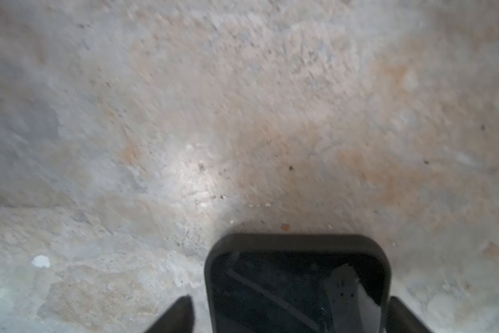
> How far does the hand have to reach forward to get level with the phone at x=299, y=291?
approx. 7 mm
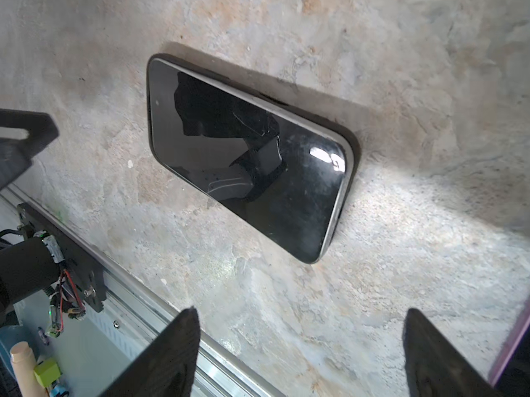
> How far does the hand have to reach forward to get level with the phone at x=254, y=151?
approx. 89 mm
